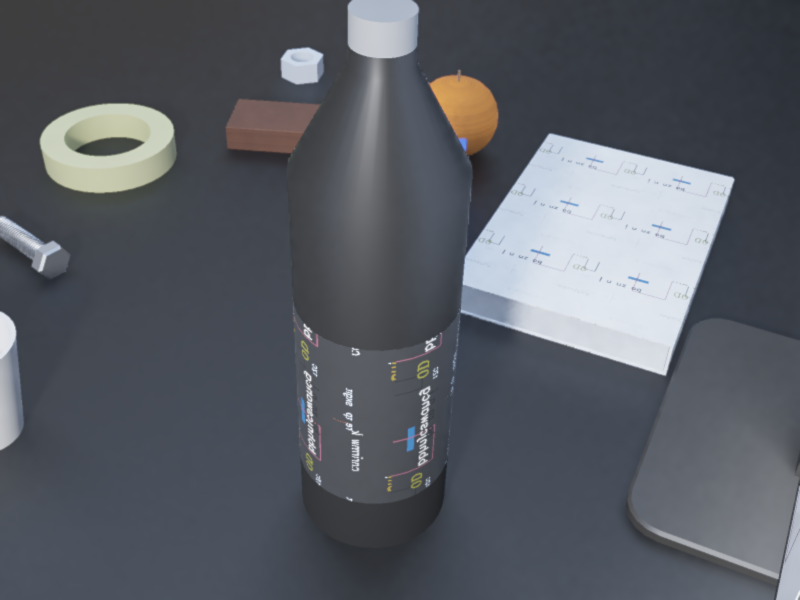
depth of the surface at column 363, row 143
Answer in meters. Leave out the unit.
0.436
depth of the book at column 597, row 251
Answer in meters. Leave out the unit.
0.779
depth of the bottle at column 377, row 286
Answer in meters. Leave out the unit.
0.465
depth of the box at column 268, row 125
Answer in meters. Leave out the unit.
0.923
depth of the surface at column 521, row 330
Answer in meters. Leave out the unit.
0.743
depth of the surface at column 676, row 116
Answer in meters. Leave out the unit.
1.009
